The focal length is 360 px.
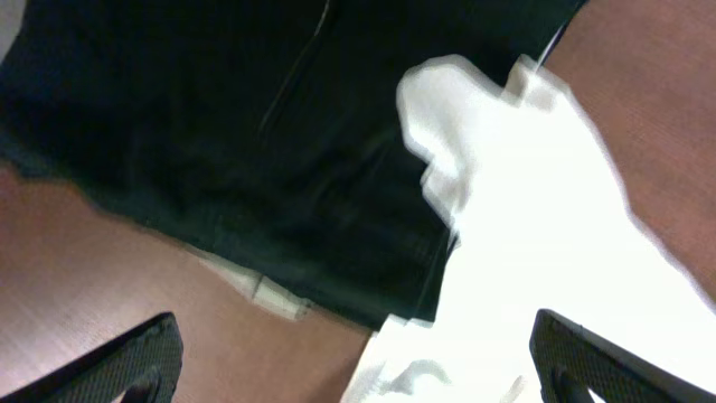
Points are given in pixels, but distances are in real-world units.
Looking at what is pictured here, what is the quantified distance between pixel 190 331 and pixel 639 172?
0.283 m

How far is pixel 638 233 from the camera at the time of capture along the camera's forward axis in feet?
0.660

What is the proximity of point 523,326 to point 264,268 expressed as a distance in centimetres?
14.7

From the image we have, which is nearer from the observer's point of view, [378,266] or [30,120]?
[378,266]

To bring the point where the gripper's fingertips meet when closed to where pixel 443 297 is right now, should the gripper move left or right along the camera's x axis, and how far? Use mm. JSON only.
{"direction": "right", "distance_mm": 49}

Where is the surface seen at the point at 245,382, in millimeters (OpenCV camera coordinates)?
(-71, 112, 225)

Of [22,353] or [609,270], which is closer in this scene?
[609,270]

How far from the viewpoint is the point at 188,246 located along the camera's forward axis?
229mm

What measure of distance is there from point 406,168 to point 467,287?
0.083m

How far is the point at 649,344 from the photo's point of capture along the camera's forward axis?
200mm

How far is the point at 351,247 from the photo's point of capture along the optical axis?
17.1 centimetres

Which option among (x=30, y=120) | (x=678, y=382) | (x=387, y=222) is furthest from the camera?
(x=30, y=120)

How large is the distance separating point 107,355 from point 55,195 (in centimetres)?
23.4

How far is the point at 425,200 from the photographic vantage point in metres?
0.171

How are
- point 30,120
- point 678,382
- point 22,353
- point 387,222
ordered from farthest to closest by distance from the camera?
point 22,353 → point 30,120 → point 387,222 → point 678,382

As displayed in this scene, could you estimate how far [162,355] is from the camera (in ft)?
0.285

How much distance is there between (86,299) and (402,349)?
20.8 centimetres

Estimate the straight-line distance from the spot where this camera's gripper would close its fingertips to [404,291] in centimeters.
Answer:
8.0

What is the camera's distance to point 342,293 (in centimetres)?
17.9

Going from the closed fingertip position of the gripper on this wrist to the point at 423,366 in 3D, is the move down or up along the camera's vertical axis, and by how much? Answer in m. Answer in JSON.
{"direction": "down", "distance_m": 0.061}

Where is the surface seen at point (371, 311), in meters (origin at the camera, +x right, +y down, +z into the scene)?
(0.006, 0.054, 0.181)

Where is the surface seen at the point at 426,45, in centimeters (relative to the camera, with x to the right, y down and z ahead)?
(3.3, -7.6, 17.5)

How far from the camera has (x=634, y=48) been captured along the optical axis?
0.666 ft

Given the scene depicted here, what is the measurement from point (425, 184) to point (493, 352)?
0.110 m

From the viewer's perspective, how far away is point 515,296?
0.206 meters

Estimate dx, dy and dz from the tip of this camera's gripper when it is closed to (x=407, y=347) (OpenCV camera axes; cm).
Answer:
(2.9, 5.0, 11.3)

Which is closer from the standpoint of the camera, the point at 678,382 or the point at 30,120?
the point at 678,382
